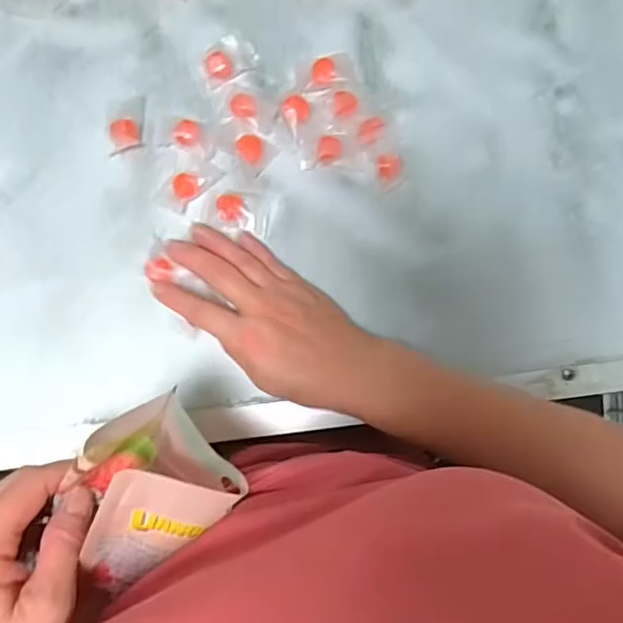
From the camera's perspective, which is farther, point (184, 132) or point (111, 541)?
point (184, 132)

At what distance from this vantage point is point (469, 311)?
443 millimetres

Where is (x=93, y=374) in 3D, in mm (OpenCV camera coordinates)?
(-166, 48, 420)

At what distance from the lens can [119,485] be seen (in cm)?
28.2

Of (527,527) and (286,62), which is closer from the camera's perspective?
(527,527)

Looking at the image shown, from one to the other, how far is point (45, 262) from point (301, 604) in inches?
12.94

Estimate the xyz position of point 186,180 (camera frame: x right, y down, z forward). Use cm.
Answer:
(-9.7, -10.2, 43.0)

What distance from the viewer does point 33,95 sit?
449 mm

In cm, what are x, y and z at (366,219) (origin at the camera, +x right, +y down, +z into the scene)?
(4.5, -7.5, 45.1)

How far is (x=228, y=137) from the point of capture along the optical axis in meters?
0.453

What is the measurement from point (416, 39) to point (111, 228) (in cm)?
30.2

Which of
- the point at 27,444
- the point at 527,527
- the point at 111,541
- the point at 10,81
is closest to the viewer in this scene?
the point at 527,527

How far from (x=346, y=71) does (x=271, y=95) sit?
67mm

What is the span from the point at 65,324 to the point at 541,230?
0.387 meters

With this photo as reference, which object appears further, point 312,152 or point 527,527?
point 312,152

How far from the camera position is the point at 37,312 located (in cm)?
42.4

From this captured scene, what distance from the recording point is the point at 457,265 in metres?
0.451

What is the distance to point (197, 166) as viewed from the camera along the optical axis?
1.461 ft

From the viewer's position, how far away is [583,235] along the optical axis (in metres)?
0.456

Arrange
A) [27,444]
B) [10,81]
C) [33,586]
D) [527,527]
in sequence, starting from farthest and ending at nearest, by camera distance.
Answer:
1. [10,81]
2. [27,444]
3. [33,586]
4. [527,527]

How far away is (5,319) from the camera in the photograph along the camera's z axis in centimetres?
42.0

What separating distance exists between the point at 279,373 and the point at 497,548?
20.2 centimetres

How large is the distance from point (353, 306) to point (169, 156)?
7.54 inches
